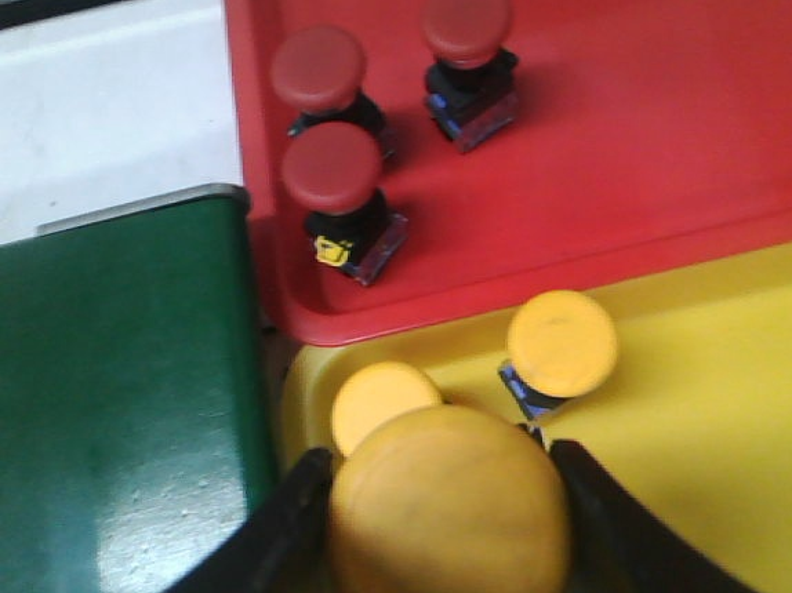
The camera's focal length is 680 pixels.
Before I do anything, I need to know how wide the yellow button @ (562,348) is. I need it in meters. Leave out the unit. 0.036
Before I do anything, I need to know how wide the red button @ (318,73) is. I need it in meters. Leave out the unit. 0.038
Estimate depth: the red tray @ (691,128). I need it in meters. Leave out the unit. 0.337
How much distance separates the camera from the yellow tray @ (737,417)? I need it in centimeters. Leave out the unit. 29.4
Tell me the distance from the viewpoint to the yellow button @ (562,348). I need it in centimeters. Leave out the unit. 23.3
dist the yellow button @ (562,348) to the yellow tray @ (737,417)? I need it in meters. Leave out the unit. 0.110
